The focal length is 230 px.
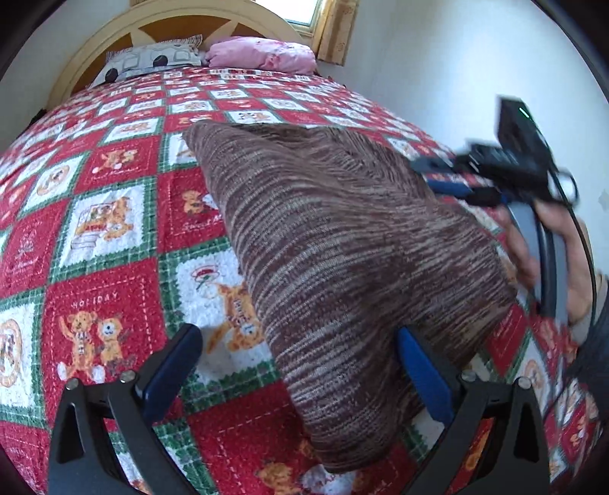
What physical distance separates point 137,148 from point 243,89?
0.39 meters

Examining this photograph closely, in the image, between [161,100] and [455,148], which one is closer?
[161,100]

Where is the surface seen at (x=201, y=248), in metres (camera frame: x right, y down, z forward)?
(-0.060, -0.007, 0.137)

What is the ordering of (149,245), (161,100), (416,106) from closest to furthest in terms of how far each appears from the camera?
1. (149,245)
2. (161,100)
3. (416,106)

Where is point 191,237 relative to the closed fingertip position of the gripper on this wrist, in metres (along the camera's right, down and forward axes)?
(-0.068, -0.049, 0.010)

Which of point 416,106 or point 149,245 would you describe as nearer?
point 149,245

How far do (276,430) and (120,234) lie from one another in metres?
0.15

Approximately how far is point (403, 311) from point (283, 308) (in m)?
0.06

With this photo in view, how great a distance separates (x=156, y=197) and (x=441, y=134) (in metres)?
1.75

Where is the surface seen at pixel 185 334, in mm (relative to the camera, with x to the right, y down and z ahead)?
(-50, 34, 91)

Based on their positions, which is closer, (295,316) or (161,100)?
(295,316)

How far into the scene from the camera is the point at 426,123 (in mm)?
1291

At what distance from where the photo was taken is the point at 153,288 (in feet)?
0.37

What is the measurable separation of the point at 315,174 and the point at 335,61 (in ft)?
5.77

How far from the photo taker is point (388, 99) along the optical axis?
4.891 ft

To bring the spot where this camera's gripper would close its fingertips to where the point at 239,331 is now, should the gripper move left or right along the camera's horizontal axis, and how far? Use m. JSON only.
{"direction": "left", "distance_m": 0.029}

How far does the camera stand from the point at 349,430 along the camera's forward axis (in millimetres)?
69

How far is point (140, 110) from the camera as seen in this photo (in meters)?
0.29

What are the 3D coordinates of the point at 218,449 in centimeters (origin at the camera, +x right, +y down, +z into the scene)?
(-3.4, 8.3, 7.2)

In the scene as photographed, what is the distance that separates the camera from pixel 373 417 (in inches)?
2.82

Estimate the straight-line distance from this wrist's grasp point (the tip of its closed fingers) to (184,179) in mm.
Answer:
149

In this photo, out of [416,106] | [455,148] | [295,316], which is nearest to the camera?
[295,316]

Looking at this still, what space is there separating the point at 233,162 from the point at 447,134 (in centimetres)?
168.9

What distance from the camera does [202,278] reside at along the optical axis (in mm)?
123

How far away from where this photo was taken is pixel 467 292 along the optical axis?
0.12 meters

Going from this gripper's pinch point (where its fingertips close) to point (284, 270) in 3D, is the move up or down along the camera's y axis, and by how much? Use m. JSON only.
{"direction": "up", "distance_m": 0.030}

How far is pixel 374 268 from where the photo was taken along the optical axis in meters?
0.10
